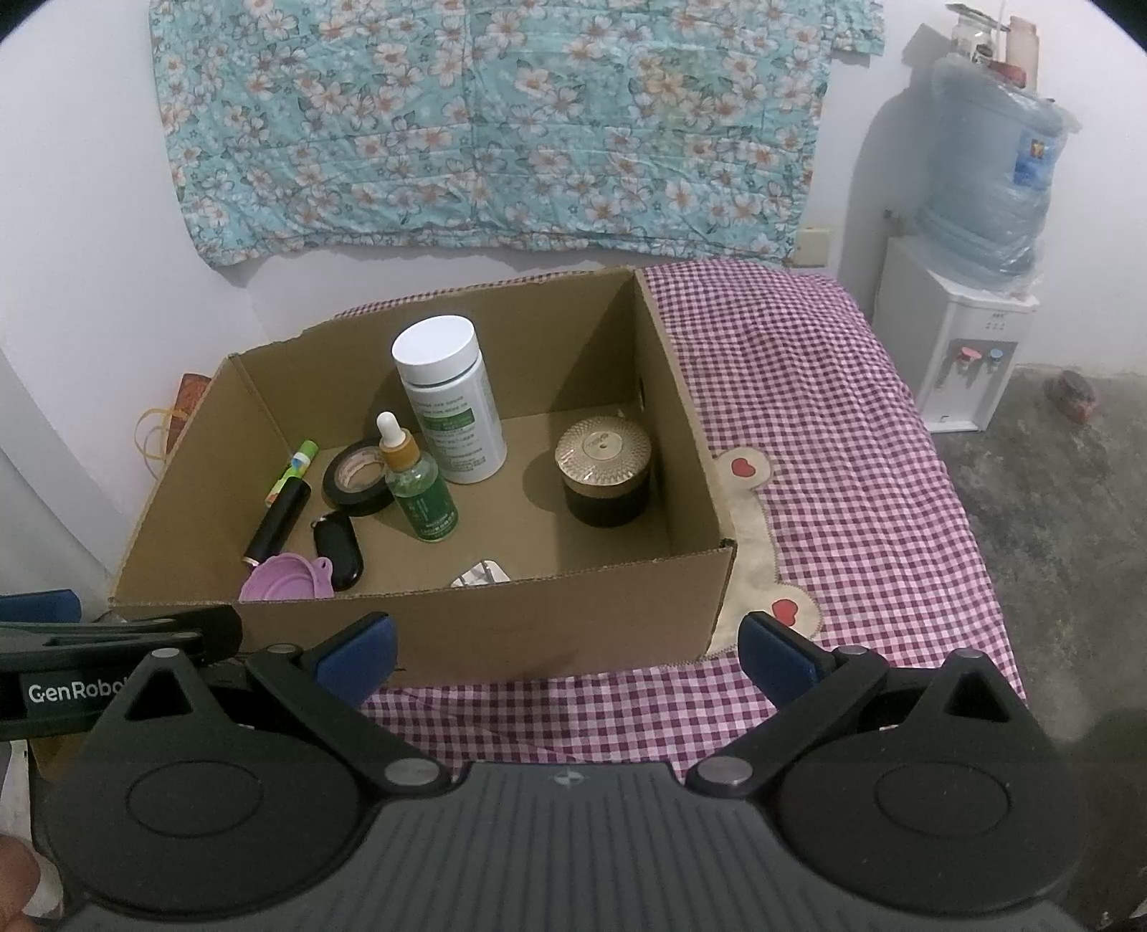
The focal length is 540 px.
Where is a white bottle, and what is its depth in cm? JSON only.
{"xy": [447, 401], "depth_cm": 29.3}
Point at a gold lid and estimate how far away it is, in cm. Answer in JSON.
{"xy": [606, 466], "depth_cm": 29.2}
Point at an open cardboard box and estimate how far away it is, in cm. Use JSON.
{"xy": [537, 624], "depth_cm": 20.7}
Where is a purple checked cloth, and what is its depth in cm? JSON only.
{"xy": [825, 430], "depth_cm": 34.6}
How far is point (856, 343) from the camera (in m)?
0.40
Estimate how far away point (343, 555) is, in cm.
30.6
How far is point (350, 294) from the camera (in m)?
0.98
